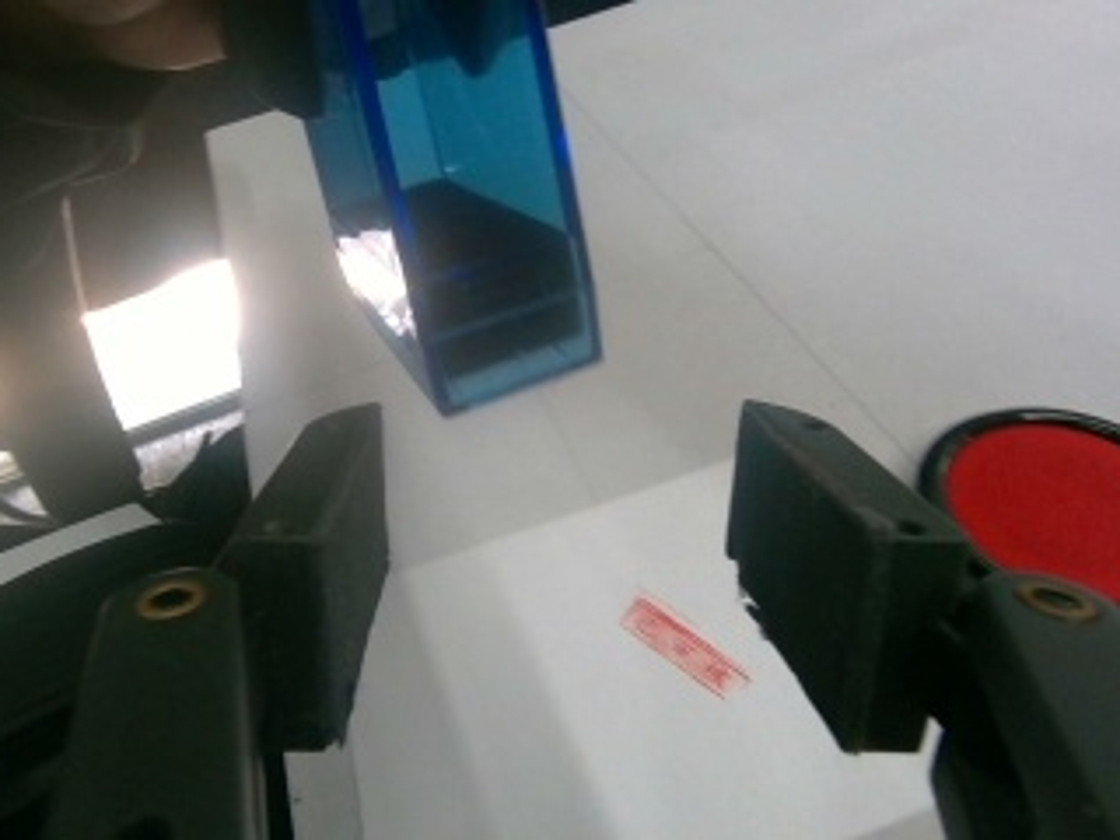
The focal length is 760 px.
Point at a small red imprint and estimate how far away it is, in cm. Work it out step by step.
Location: (687, 642)
Edges: (628, 606), (732, 684)
Apparent span = √((732 − 628)² + (684 − 606)²) = 130 px
Real span ≈ 3.3 cm
Distance = focal length × real span ÷ apparent span = 760 × 3.3 ÷ 130 = 19.3 cm
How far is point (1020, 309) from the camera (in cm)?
25.8
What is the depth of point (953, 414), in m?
0.235
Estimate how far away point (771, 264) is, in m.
0.295
